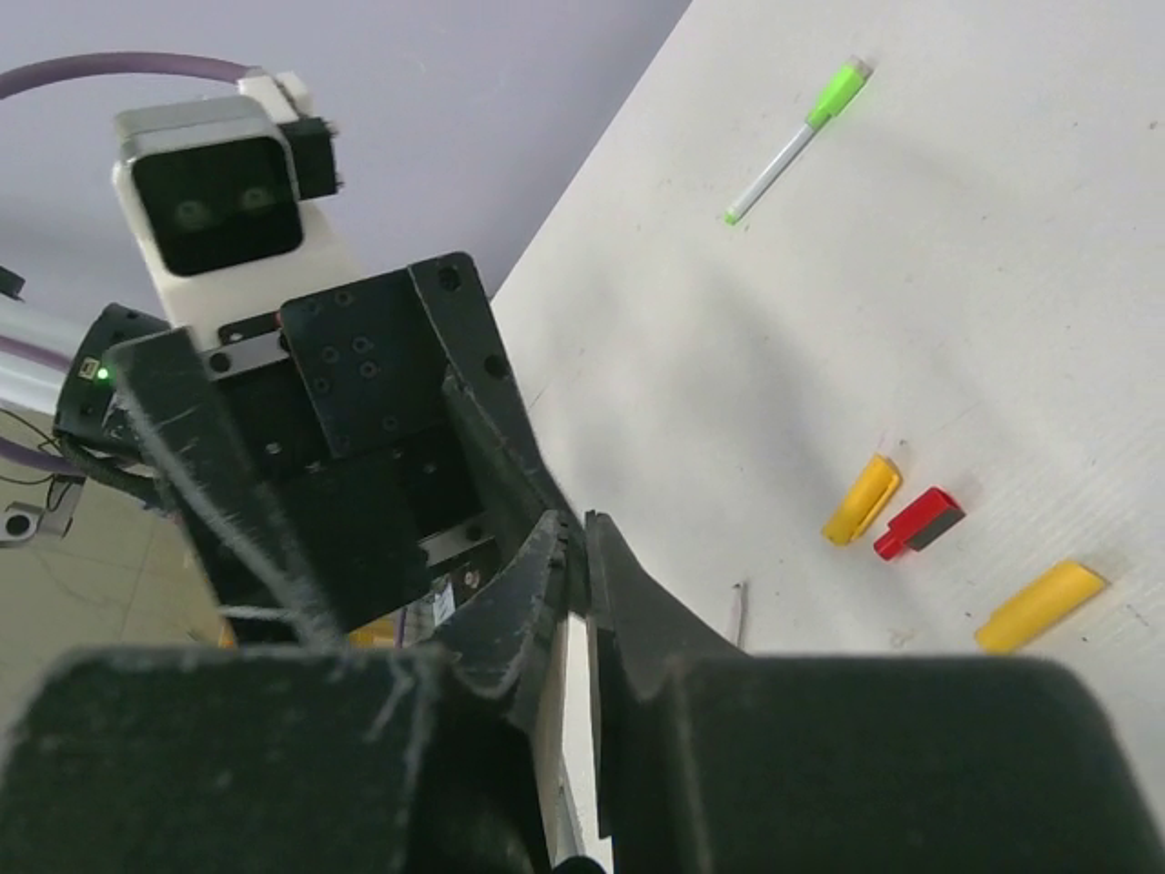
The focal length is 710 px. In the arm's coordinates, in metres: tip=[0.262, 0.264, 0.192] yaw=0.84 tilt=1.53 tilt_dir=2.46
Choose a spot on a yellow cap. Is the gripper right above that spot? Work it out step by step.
Yellow cap: at (1069, 583)
Where the gripper would land: (990, 681)
Gap right in the picture ≈ 0.037 m
Gap up in the picture ≈ 0.021 m
Picture right, in the arm's axes = (cos(yaw), sin(yaw)) = (cos(0.84), sin(0.84)) = (0.667, 0.745)
Picture up, in the arm's axes = (-sin(yaw), cos(yaw)) = (-0.745, 0.667)
Move = gap right * picture right + gap up * picture up = 0.037 * (0.667, 0.745) + 0.021 * (-0.745, 0.667) = (0.009, 0.042) m
Goal = tip + move = (0.262, 0.264) + (0.009, 0.042) = (0.271, 0.306) m
Distance to move = sqrt(0.009^2 + 0.042^2) = 0.043 m
Lined up (within 0.02 m)? 0.043 >= 0.02, so no
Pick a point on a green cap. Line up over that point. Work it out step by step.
Green cap: at (850, 77)
Where the gripper would land: (990, 681)
Gap right in the picture ≈ 0.038 m (as if seen from straight overhead; perspective puts the point's pixel left of the landing spot)
Gap up in the picture ≈ 0.322 m
Picture right, in the arm's axes = (cos(yaw), sin(yaw)) = (cos(0.84), sin(0.84)) = (0.667, 0.745)
Picture up, in the arm's axes = (-sin(yaw), cos(yaw)) = (-0.745, 0.667)
Move = gap right * picture right + gap up * picture up = 0.038 * (0.667, 0.745) + 0.322 * (-0.745, 0.667) = (-0.215, 0.243) m
Goal = tip + move = (0.262, 0.264) + (-0.215, 0.243) = (0.047, 0.507) m
Distance to move = sqrt((-0.215)^2 + 0.243^2) = 0.324 m
Lined up before the move (within 0.02 m)? 0.324 >= 0.02, so no
